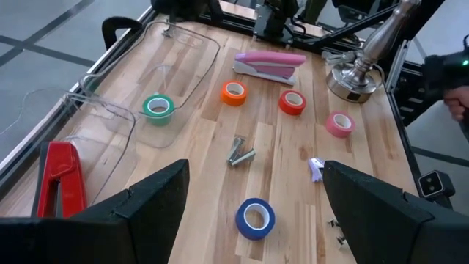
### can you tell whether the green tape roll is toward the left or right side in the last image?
left

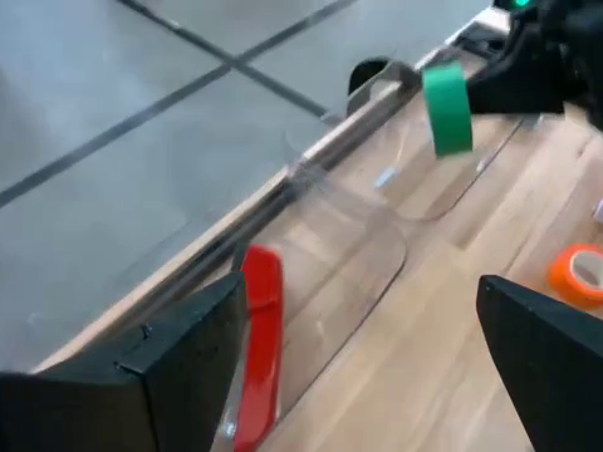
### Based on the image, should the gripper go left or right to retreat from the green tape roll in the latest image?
left

